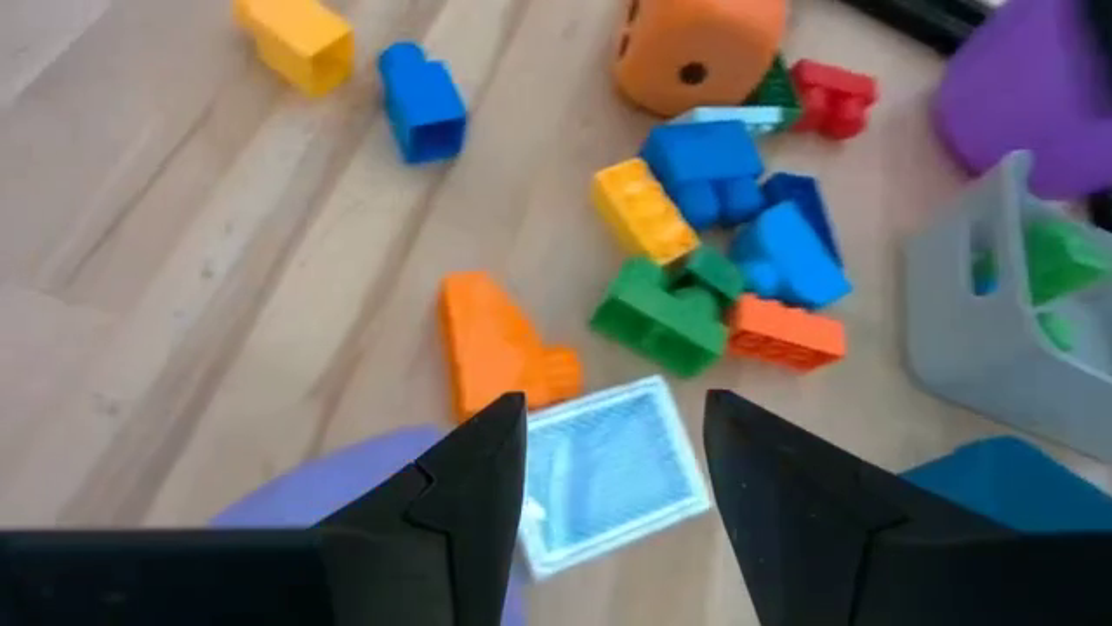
Operator: Estimate the width of the green brick at pixel (x=662, y=322): is it above 6 centimeters? True or false?
Robot: False
Operator: Moving the purple cup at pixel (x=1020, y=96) toward the green brick at pixel (x=662, y=322): is that a move to the left or to the right in this view?
Robot: left
Operator: Direction in the image for moving the purple cup to the green brick at pixel (x=662, y=322)? Answer up or down.
Robot: down
Operator: Is the purple cup positioned on the right or on the left of the orange brick at pixel (x=786, y=336), as seen in the image?
Robot: right
Operator: Given the location of the green brick at pixel (x=662, y=322), what camera-frame translation (left/right, up/down, forward/back) would bring the grey bin at pixel (x=986, y=362) to it? Answer in cm. Use signs: + is right and up and forward.
Robot: -18.1, 2.2, -2.9
Operator: The purple cup doesn't move. Which direction in the frame, up or down, does the orange brick at pixel (x=786, y=336) have to travel to reach it?
Robot: up
